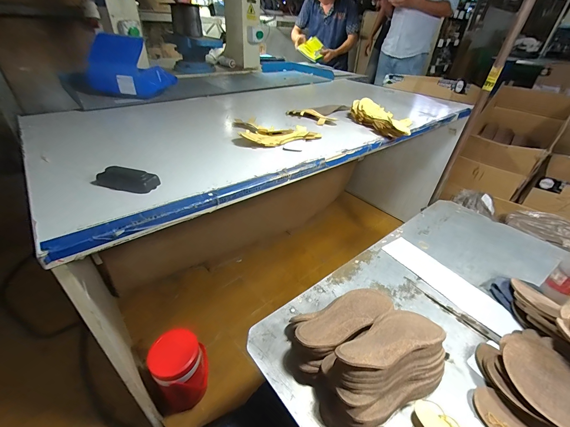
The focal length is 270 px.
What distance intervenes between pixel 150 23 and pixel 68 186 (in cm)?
221.1

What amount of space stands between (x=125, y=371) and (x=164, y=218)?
0.378 m

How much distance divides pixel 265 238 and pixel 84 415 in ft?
3.238

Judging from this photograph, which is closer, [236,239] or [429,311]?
[429,311]

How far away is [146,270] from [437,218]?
3.852ft

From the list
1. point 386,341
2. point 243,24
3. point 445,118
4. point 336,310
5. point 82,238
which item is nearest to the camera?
point 82,238

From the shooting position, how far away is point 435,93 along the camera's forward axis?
1453 millimetres

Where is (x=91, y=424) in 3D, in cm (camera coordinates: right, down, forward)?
(-62.8, 68.3, 86.0)

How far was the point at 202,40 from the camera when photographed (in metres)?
1.395

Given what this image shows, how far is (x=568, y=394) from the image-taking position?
45.6 centimetres

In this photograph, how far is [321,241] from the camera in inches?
61.19

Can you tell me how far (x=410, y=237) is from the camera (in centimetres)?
89.7

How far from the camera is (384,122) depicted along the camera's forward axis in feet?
2.641

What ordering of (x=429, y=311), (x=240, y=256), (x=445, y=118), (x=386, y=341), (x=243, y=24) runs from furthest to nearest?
(x=243, y=24), (x=240, y=256), (x=445, y=118), (x=429, y=311), (x=386, y=341)

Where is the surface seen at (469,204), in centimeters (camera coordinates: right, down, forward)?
(89.3, -4.3, 128.3)

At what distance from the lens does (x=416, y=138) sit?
1.492 m

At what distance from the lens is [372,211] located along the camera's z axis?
5.920ft

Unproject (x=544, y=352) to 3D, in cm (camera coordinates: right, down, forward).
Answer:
(49.2, 26.3, 50.3)

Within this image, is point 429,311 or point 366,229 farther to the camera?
point 366,229

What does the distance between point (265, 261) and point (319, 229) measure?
16.39 inches

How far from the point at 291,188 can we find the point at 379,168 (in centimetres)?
60.4

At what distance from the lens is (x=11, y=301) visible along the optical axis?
110.6 cm
